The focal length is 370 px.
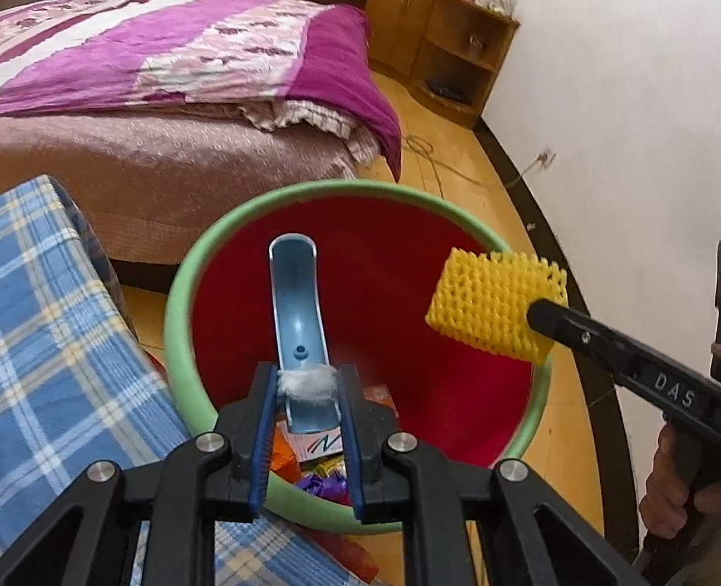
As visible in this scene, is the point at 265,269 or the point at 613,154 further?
the point at 613,154

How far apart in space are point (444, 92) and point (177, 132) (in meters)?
2.160

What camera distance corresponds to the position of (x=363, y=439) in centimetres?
8.2

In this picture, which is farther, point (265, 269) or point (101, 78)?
point (101, 78)

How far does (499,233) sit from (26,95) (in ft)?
5.316

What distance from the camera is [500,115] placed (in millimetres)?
1794

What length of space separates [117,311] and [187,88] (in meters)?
0.494

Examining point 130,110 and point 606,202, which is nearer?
point 130,110

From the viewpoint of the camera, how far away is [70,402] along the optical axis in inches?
5.72

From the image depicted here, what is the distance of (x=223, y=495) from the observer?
62 millimetres

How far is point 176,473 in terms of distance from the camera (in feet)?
0.204

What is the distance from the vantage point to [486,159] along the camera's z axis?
1.874 meters

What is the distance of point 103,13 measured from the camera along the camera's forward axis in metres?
0.934

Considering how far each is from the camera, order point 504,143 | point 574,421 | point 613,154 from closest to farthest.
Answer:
1. point 574,421
2. point 613,154
3. point 504,143

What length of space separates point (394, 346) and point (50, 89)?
2.670 feet

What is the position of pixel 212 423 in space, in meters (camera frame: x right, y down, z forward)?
(-0.063, 0.058, 0.141)

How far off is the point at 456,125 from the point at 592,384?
5.727 ft

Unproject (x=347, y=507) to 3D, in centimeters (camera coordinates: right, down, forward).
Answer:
(-0.3, 9.6, 14.3)

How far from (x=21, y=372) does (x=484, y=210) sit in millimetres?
1589

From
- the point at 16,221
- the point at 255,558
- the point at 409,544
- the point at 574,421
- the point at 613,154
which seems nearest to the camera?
the point at 409,544

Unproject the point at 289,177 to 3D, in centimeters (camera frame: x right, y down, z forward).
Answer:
(-10.9, -18.2, 54.6)

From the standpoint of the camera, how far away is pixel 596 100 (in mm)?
1061

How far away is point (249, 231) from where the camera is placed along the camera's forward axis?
0.238 meters
